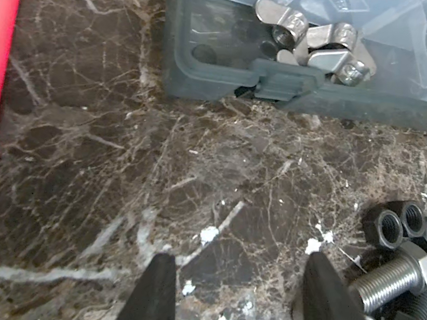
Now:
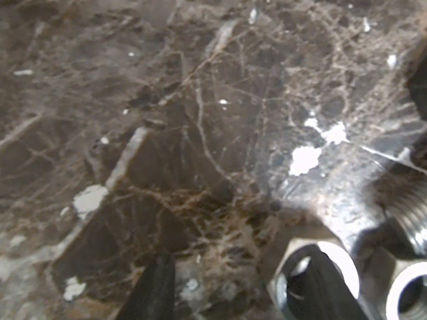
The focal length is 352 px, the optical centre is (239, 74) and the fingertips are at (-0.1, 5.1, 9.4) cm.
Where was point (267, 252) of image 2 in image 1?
[289, 296]
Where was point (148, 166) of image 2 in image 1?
[240, 224]
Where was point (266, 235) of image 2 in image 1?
[290, 285]
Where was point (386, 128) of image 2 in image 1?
[350, 241]
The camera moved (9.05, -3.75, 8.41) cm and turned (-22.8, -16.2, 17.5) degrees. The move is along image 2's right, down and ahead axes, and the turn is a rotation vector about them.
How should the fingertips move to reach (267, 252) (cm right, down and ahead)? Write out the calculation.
Match in image 1: (289, 296)
Lens distortion: small
Corrected for the turn = (289, 296) rotated by (22.8, 16.2, -17.5) degrees = (425, 108)
Disparity in x = 425 - 267 = 158 px
Pixels from centre = 425 - 239 = 186 px
Depth = (focal length * move right - pixels from centre * move ahead) / disparity = (352 * 9.05 - 186 * 8.41) / 158 = (3185.6 - 1564.26) / 158 = 1621.34 / 158 = 10.3 cm
Right of the camera ~ 0.8 cm
Down from the camera ~ 4.9 cm
From the fingertips = (right, down, depth) - fingertips = (0.8, 4.9, 10.3) - (-0.1, 5.1, 9.4) = (0.9, -0.2, 0.9) cm
Between the fingers? maybe
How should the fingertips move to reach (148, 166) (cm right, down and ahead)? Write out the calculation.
Match in image 1: (240, 224)
Lens distortion: small
Corrected for the turn = (240, 224) rotated by (22.8, 16.2, -17.5) degrees = (362, 59)
Disparity in x = 362 - 148 = 214 px
Pixels from centre = 362 - 239 = 123 px
Depth = (focal length * move right - pixels from centre * move ahead) / disparity = (352 * 9.05 - 123 * 8.41) / 214 = (3185.6 - 1034.43) / 214 = 2151.17 / 214 = 10.1 cm
Right of the camera = (x - centre x) * depth / focal length = (148 - 239) * 10.1 / 352 = -2.6 cm
Down from the camera = (y - centre y) * depth / focal length = (166 - 74) * 10.1 / 352 = 2.6 cm
From the fingertips = (right, down, depth) - fingertips = (-2.6, 2.6, 10.1) - (-0.1, 5.1, 9.4) = (-2.5, -2.5, 0.7) cm
Between the fingers? no
